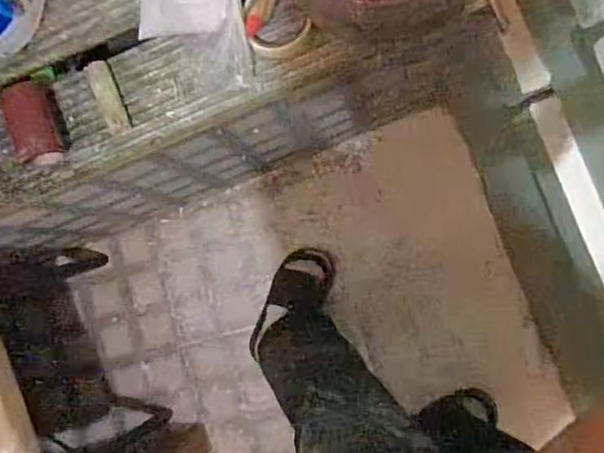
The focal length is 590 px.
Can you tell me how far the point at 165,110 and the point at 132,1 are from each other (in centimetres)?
15.9

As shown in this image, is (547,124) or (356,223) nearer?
(547,124)

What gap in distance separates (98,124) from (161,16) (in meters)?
0.187

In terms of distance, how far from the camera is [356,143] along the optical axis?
1275mm

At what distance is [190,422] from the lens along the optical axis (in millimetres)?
1307

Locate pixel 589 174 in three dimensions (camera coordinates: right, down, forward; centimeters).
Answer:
(35.2, -6.4, 75.5)

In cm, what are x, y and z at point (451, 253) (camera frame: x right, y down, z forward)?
(31.1, 5.8, 126.9)

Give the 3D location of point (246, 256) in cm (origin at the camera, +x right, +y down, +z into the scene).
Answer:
(-12.8, 6.8, 131.9)

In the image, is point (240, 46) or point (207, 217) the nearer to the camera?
point (240, 46)

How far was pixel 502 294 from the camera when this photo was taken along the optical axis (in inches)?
49.14

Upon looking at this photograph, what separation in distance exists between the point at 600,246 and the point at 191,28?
1.877 ft

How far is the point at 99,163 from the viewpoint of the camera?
80.6 cm

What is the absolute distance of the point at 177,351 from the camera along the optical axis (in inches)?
52.32

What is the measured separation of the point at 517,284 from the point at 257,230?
55.5 centimetres

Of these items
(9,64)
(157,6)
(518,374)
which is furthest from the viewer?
(518,374)

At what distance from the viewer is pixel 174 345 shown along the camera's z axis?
132.9 centimetres

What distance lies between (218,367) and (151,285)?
24.0cm

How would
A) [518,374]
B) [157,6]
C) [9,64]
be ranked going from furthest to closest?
[518,374], [9,64], [157,6]

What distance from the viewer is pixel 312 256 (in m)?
1.278

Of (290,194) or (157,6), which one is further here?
(290,194)

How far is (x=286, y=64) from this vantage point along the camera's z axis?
2.516ft

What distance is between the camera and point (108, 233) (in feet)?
4.265

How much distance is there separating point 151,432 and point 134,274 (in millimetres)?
346
